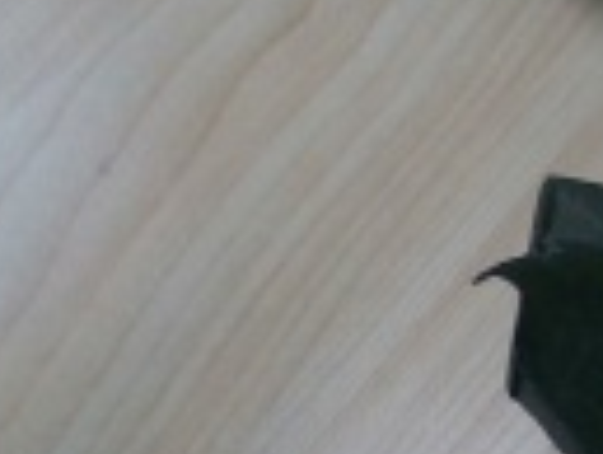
Camera distance of the surface at (497, 156)?
A) 0.135 m B) 0.069 m C) 0.263 m
C)
the surface at (451, 49) or the surface at (310, 386) nearer to camera
A) the surface at (451, 49) B) the surface at (310, 386)
B)
Is the surface at (460, 133) or is the surface at (63, 147) the farther one from the camera?
A) the surface at (63, 147) B) the surface at (460, 133)
B)
What distance is the surface at (203, 287) from the camera at?
A) 0.477 m B) 0.220 m
B)
